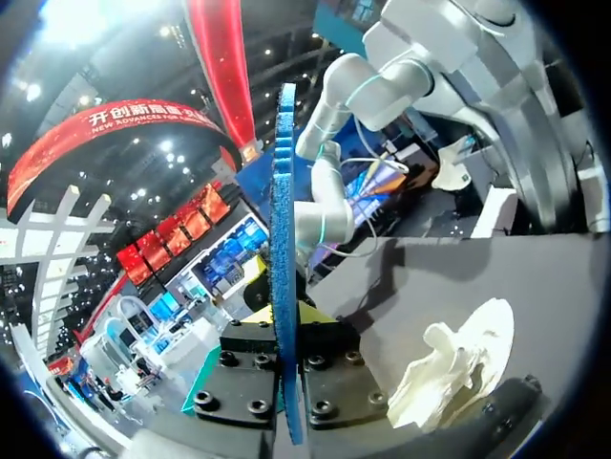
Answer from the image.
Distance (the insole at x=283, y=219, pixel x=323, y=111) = 505 millimeters
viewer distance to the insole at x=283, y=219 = 72 millimeters
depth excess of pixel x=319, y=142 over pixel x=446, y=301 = 279 millimeters
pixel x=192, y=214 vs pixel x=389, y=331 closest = Pixel x=389, y=331
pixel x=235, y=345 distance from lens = 70 millimeters
